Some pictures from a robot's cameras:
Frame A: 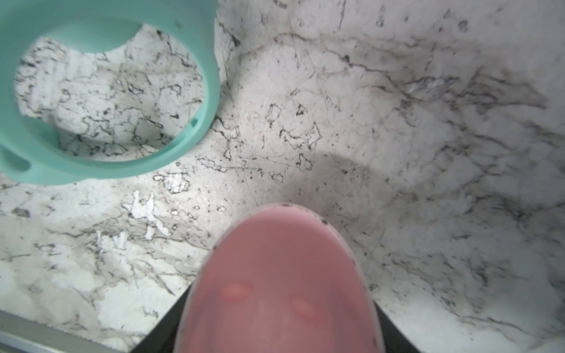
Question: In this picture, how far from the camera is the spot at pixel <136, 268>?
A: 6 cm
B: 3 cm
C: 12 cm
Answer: C

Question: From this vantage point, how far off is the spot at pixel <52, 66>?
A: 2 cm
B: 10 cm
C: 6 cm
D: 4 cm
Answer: B

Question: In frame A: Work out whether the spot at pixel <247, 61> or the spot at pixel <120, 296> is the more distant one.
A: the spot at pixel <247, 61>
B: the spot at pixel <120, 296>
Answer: B

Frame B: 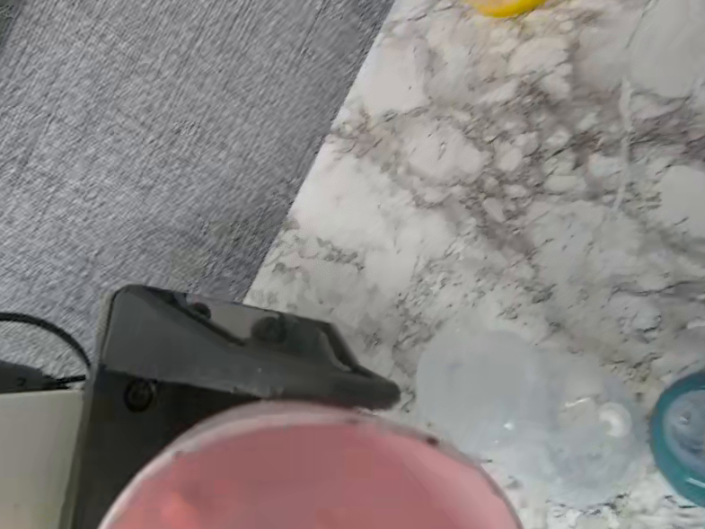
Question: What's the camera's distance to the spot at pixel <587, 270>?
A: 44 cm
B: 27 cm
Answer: A

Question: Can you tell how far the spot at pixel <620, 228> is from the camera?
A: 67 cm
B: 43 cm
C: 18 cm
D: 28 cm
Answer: B

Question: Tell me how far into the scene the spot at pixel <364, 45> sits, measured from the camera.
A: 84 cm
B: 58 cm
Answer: A

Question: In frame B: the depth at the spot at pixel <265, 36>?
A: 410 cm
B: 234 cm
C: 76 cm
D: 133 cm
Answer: C

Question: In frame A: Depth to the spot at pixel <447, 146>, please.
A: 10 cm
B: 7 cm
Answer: A

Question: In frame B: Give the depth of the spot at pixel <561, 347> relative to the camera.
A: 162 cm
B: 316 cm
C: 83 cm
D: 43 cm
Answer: D

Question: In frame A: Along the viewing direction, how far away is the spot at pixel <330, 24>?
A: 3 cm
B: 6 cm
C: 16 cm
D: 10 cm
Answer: D

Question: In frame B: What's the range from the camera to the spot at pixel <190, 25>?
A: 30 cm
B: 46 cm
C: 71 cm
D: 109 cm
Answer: C

